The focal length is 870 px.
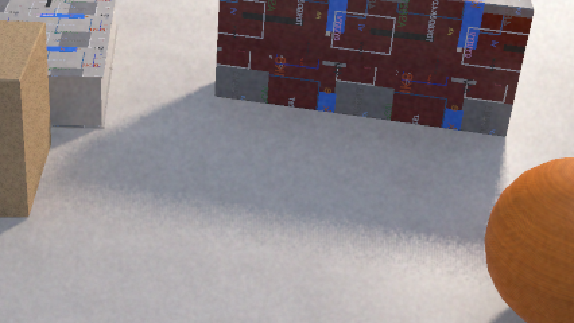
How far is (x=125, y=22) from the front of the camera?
0.695 metres

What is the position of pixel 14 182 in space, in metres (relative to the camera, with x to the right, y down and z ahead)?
(-0.135, 0.010, 0.425)

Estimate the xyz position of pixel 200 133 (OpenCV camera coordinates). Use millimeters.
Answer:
(-54, -17, 534)

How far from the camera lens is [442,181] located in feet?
1.663

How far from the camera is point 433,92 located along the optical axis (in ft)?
1.831

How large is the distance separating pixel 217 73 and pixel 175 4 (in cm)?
19.1

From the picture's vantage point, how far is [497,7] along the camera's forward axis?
52.7cm

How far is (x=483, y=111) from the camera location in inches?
22.00

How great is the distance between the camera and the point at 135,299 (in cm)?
38.7

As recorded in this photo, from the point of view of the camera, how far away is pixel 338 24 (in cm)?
54.7

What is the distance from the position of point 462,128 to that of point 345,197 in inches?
4.90

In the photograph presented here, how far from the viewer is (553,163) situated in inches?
15.02

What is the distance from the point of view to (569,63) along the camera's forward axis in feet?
2.267

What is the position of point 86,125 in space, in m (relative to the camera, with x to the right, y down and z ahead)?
(-0.123, -0.022, 0.528)
